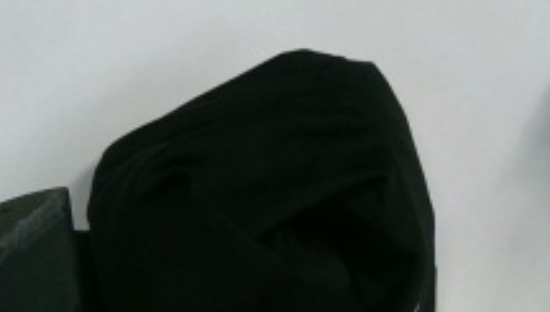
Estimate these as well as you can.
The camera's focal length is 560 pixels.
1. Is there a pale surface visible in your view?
Yes, a pale surface is visible.
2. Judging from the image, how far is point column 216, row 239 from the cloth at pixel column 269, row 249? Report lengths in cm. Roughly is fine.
2
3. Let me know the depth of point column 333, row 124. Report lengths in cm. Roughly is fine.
21
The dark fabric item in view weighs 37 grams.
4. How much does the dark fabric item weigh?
37 grams
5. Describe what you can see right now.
A large black fabric item with soft folds sits against a plain whitish-grey background, with part of a dark, blocky object at the lower left edge.
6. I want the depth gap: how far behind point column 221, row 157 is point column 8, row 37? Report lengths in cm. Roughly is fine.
10
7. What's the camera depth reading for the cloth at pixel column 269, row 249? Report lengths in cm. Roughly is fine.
18
